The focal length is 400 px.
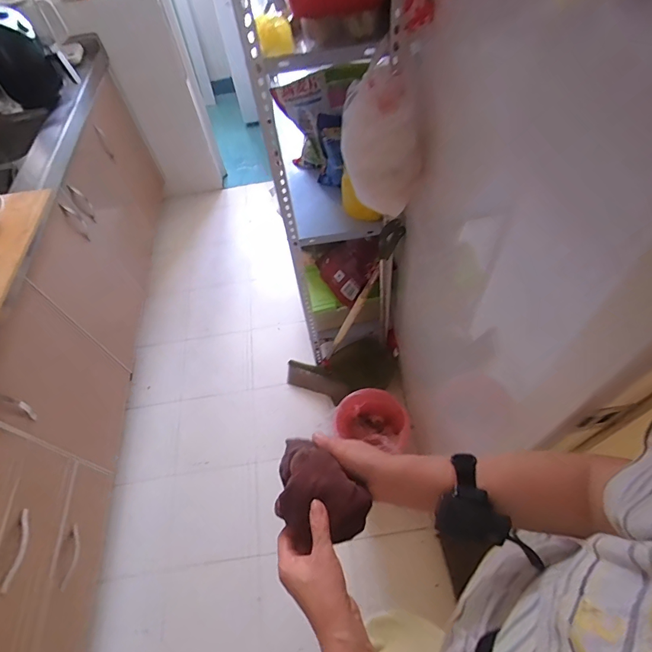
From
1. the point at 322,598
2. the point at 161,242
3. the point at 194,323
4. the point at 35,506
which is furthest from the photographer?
the point at 161,242

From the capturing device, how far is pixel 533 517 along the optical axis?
16.36 inches

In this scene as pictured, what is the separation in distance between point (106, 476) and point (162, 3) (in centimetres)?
222.9

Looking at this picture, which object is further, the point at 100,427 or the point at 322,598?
the point at 100,427

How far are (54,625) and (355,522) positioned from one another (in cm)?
113.1

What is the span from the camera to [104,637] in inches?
47.72

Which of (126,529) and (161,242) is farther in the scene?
(161,242)

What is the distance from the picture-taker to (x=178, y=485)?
1501 millimetres

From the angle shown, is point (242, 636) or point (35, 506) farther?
point (242, 636)

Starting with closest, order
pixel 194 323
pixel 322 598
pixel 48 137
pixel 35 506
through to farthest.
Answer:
pixel 322 598 → pixel 35 506 → pixel 48 137 → pixel 194 323

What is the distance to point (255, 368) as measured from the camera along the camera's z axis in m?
1.825

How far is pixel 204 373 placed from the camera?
181.6 centimetres

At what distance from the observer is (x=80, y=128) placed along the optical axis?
1625 mm

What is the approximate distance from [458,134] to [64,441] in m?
1.461

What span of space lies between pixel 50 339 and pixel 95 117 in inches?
44.86

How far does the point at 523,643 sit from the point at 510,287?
123.5cm

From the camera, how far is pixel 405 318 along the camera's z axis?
57.50 inches

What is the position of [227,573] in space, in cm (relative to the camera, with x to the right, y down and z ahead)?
(-34.5, 86.4, 138.7)

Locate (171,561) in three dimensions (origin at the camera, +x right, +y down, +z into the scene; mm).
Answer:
(-535, 812, 1372)

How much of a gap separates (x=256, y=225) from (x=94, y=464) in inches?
65.96

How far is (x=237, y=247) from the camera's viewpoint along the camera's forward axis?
2.433 metres

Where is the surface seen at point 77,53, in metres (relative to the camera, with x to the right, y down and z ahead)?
(-1.212, -1.330, 1.936)

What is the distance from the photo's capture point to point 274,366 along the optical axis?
1.823 m
